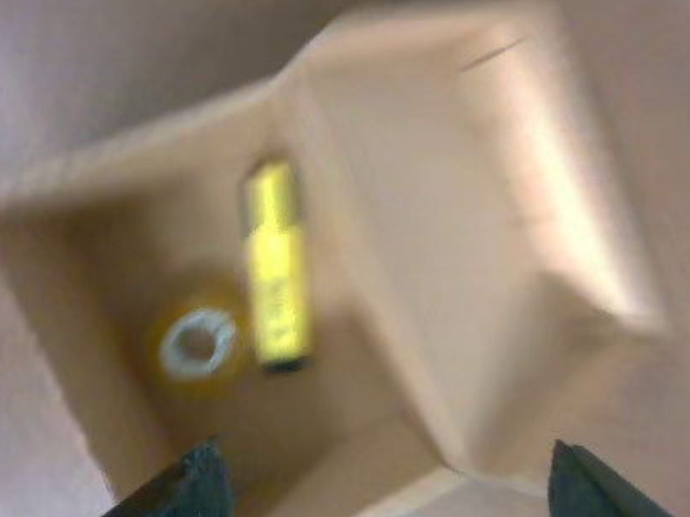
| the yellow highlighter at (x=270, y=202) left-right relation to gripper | Left |
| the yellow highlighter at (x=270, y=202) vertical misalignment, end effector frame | 1.1 inches down |
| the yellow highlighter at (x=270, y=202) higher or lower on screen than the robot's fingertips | Higher |
